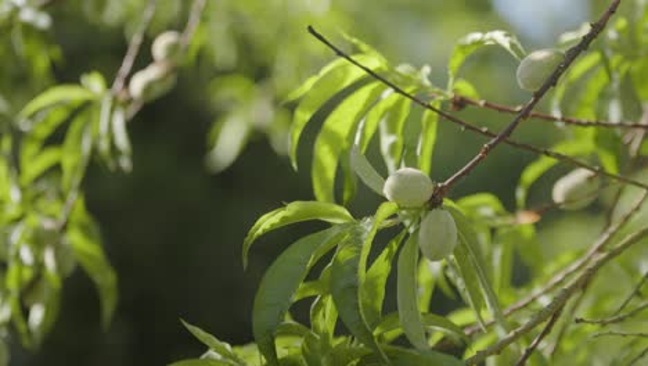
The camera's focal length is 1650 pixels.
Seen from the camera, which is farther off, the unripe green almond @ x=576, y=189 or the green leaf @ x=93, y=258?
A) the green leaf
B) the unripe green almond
A)
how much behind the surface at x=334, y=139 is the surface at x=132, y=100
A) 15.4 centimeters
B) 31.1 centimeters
B)
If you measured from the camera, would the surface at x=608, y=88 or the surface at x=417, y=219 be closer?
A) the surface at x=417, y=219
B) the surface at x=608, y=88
A)
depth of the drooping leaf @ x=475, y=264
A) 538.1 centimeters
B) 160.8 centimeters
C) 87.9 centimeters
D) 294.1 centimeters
C)
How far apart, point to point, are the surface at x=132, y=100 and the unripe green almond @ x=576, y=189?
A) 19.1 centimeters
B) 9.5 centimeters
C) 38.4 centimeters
C)
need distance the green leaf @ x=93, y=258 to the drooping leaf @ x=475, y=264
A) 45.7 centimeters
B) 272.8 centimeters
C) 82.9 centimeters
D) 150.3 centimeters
A)
